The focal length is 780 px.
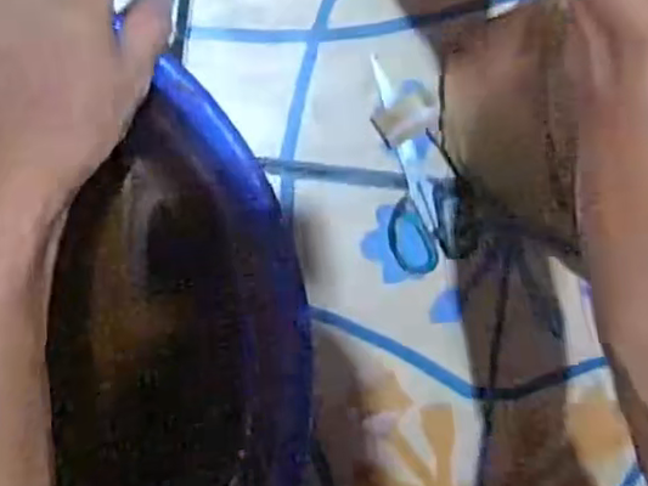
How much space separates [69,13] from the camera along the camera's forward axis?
0.347 meters

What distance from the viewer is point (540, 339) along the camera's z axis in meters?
0.591

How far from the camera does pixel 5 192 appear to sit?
12.50 inches

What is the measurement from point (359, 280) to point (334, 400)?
8.9cm

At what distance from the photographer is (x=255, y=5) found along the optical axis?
1.736ft

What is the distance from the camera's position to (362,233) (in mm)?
562

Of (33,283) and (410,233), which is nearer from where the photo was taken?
(33,283)

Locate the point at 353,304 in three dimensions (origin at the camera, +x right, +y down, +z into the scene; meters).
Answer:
(0.021, 0.044, 0.571)

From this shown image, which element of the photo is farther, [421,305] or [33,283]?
[421,305]

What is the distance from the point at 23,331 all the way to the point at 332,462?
323mm

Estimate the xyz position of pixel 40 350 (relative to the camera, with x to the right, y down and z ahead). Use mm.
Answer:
(-116, 44, 319)

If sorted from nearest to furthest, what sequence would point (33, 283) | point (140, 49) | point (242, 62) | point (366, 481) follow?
1. point (33, 283)
2. point (140, 49)
3. point (242, 62)
4. point (366, 481)

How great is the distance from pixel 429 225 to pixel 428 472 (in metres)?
0.182

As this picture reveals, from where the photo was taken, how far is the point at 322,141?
1.793 ft

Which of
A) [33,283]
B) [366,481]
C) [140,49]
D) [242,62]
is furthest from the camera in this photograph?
[366,481]

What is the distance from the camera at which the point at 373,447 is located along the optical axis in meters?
0.585

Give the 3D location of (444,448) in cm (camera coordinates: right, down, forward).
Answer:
(8.7, 14.9, 58.7)

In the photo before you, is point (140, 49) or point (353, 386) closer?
point (140, 49)

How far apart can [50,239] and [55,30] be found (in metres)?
0.095

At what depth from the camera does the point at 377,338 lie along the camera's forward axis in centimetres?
56.8

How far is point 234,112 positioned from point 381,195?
120 mm

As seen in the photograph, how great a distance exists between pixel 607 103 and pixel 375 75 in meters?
0.237

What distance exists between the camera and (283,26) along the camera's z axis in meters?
0.534
